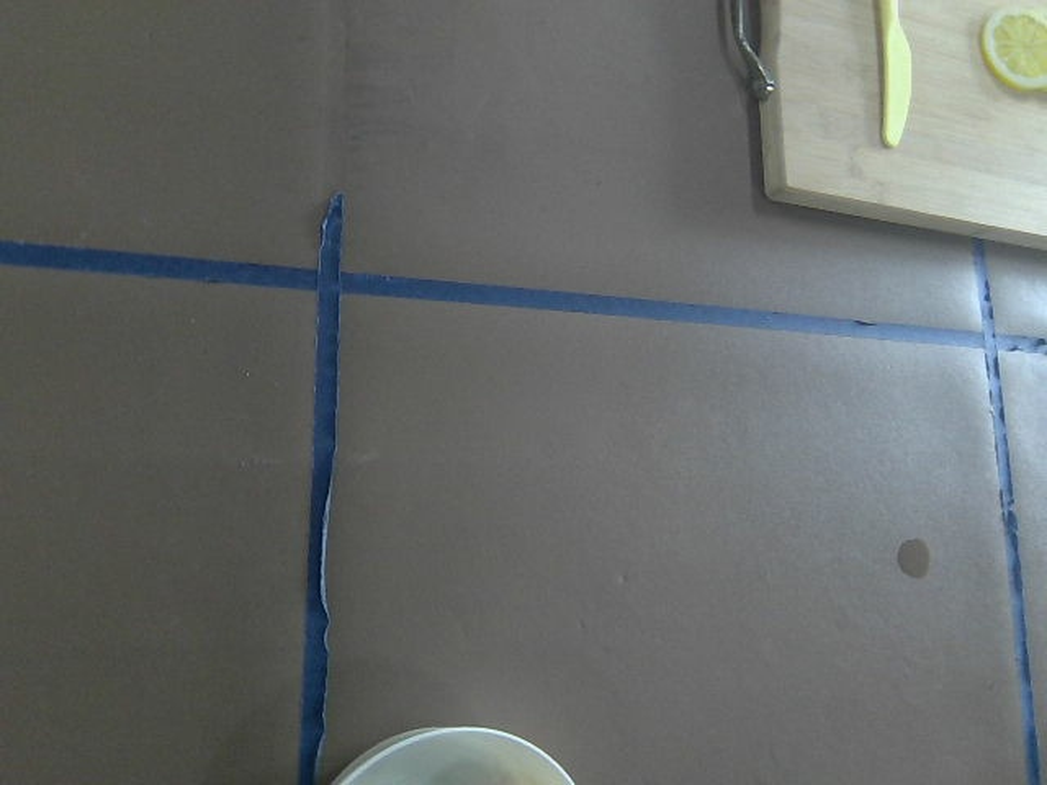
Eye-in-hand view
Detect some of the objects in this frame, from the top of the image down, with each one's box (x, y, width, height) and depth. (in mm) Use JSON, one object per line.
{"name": "wooden cutting board", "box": [761, 0, 286, 249], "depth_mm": 468}
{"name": "yellow plastic knife", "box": [878, 0, 33, 147], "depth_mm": 457}
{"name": "lemon slice", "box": [982, 8, 65, 84], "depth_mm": 494}

